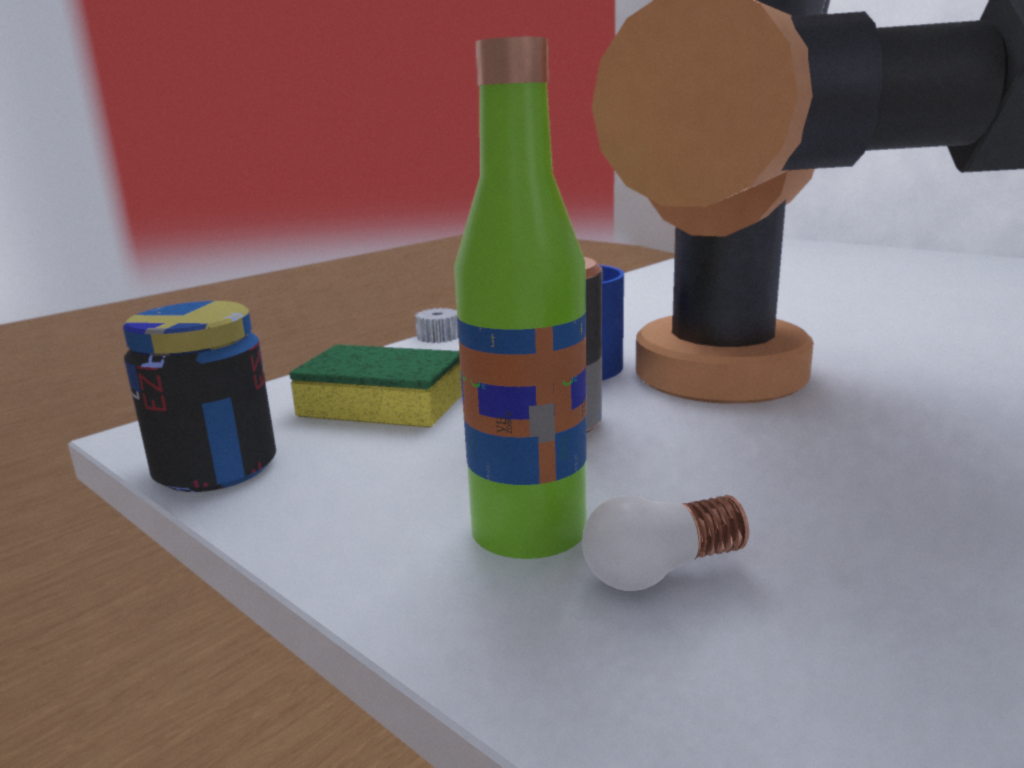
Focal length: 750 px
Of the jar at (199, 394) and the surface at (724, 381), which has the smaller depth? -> the jar at (199, 394)
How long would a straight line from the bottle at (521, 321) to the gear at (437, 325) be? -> roughly 38.8cm
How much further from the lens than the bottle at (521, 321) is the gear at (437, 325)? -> roughly 38.0cm
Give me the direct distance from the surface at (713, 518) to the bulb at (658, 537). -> roughly 3.5cm
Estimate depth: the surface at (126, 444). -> roughly 51.4cm
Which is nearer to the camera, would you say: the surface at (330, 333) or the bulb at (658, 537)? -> the bulb at (658, 537)
